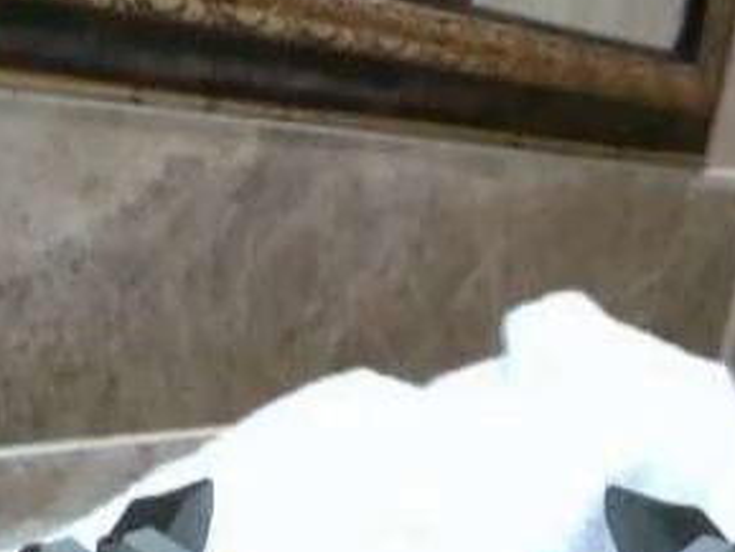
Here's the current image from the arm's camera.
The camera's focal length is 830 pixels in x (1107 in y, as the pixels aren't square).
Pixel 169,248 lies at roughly 12.2in from the camera.
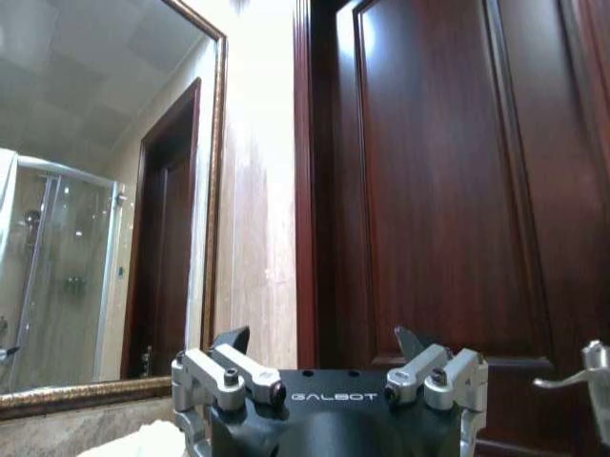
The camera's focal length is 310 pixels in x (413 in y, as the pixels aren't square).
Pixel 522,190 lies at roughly 27.6in from the camera.
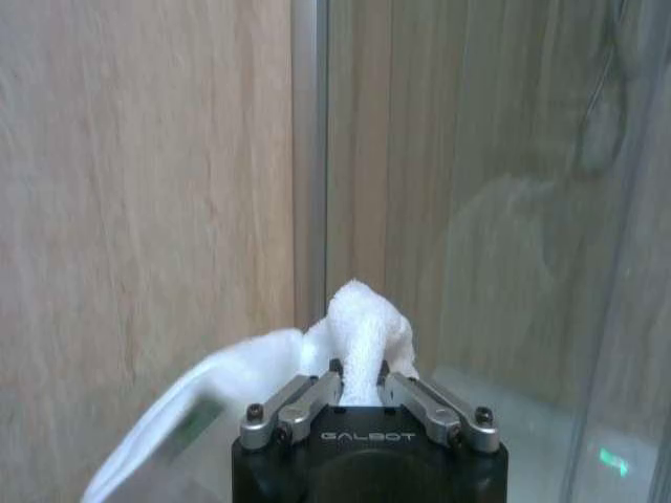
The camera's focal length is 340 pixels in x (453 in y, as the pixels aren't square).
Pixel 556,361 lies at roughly 14.8in from the camera.
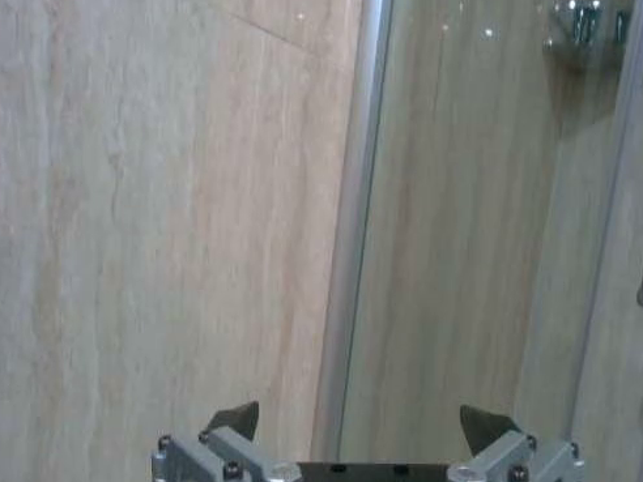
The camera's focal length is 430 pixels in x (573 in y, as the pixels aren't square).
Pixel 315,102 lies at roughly 25.8in from the camera.
